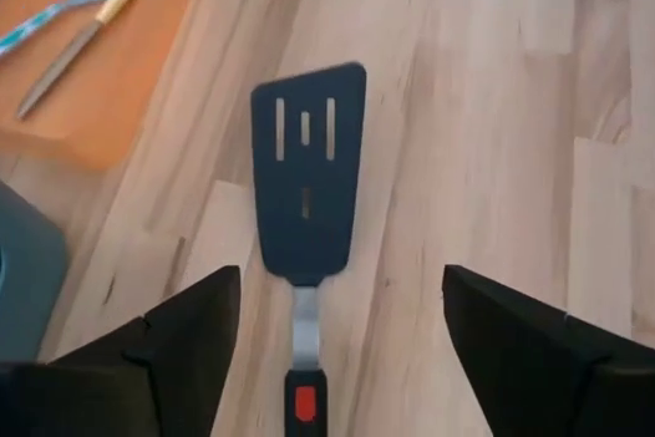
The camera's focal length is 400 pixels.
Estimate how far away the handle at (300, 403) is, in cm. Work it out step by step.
Actual span ≈ 2.5 cm
Opposite edges: (285, 403), (326, 403)
Apparent span = 326 - 285 = 41 px
Distance from the camera = focal length × actual span / apparent span = 400 × 2.5 / 41 = 24.4 cm
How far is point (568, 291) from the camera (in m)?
0.289
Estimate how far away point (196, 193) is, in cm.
30.8
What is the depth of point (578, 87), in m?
0.340
